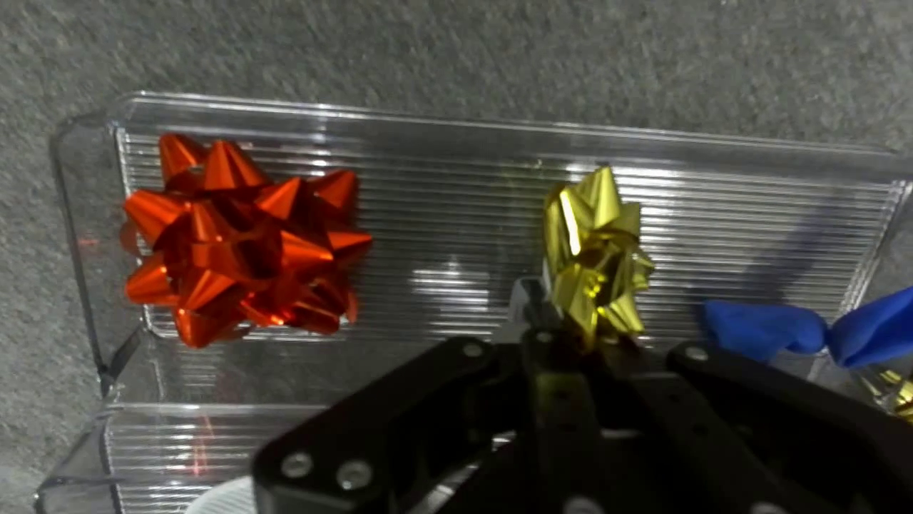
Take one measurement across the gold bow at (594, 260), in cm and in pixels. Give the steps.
Actual size: about 4.2 cm
Edge pixels: (576, 183), (613, 336)
Apparent size = sqrt((613 - 576)^2 + (336 - 183)^2) = 157 px
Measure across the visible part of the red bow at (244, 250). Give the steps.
Actual size: about 6.6 cm
Edge pixels: (124, 225), (351, 274)
Apparent size = sqrt((351 - 124)^2 + (274 - 225)^2) = 232 px
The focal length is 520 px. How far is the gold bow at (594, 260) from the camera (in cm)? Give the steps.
Depth = focal length * actual size / apparent size = 520 * 4.2 / 157 = 13.9 cm
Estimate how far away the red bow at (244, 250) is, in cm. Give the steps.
Depth = focal length * actual size / apparent size = 520 * 6.6 / 232 = 14.8 cm
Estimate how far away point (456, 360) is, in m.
0.115
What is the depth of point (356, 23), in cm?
14.9
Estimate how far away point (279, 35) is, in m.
0.149
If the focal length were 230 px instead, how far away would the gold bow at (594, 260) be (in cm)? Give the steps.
Depth = focal length * actual size / apparent size = 230 * 4.2 / 157 = 6.2 cm
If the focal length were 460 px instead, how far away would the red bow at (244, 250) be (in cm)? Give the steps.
Depth = focal length * actual size / apparent size = 460 * 6.6 / 232 = 13.1 cm
